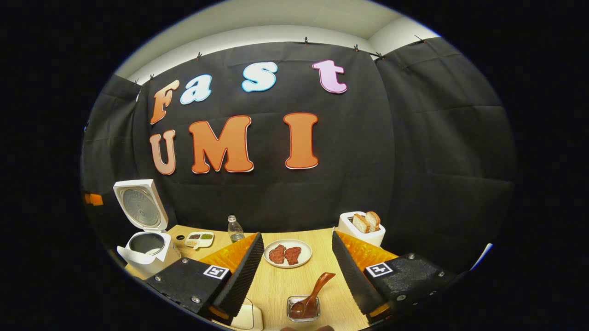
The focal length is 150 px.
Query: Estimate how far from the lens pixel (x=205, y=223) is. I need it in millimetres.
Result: 706 mm
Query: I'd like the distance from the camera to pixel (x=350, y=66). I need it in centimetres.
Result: 68.1 cm
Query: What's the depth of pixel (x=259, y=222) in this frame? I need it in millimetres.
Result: 729 mm
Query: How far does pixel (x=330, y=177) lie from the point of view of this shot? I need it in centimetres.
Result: 73.3 cm
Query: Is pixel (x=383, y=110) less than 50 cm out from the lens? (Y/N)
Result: N
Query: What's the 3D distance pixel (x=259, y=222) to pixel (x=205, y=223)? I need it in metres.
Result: 0.350 m
